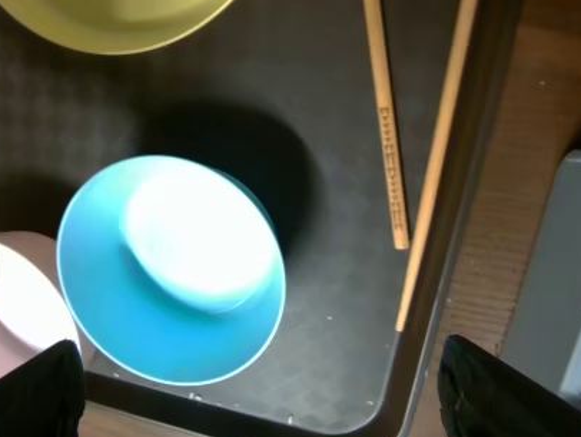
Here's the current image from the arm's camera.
### Please say if the blue bowl seen at (185, 347) is on the left or right of the tool.
left

### the 3d offset from hand to the round yellow plate seen at (105, 3) in hand frame
Measure in centimeters. Count right and up and forward as positive.
(-8.0, +6.9, +19.8)

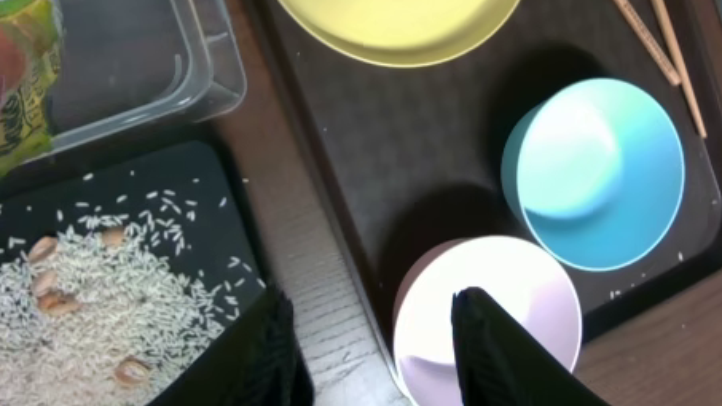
### Please say if the black tray seen at (400, 129) is on the left or right of the tool.
right

